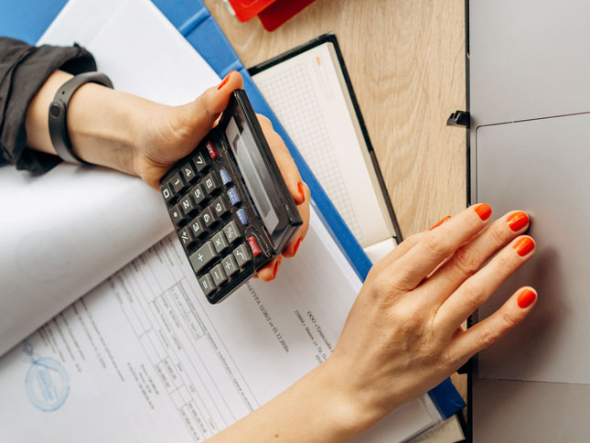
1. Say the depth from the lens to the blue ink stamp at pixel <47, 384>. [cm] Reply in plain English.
Close to 50.2cm.
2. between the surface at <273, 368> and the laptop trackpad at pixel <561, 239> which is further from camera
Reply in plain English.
The surface at <273, 368> is further away.
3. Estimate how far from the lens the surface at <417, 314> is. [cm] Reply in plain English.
That's 39.3cm.
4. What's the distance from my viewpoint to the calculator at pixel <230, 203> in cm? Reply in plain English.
Close to 41.9cm.
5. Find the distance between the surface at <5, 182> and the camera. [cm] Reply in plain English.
Looks like 50.0cm.
